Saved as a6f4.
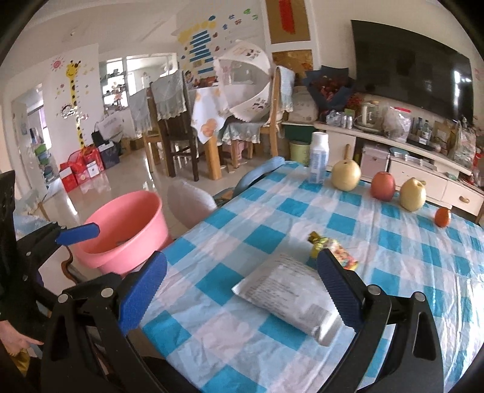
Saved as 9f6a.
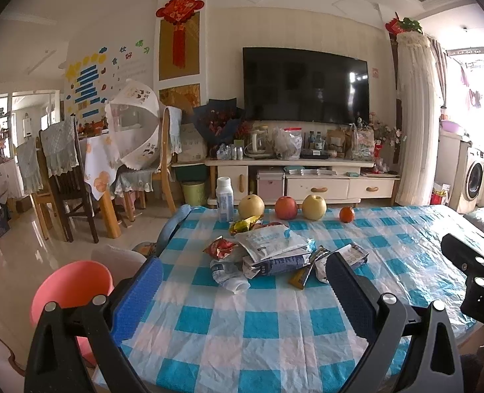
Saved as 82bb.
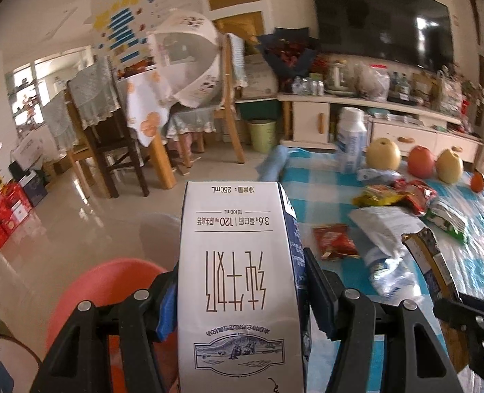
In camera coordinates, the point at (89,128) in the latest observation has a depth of 104.2 centimetres.
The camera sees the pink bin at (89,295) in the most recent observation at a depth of 19.5 centimetres.
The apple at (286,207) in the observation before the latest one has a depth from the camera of 59.9 centimetres.
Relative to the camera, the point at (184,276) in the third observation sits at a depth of 7.8 centimetres.
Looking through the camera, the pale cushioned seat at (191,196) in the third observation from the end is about 45.1 centimetres away.
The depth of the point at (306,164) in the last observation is 43.6 centimetres.
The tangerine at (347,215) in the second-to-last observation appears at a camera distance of 56.9 centimetres.
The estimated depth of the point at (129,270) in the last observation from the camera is 20.7 centimetres.
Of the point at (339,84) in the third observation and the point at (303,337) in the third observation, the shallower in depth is the point at (303,337) in the third observation.
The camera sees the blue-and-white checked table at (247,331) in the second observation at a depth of 26.4 centimetres.
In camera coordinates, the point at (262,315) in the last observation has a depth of 7.0 centimetres.
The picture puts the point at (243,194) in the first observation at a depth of 45.0 centimetres.
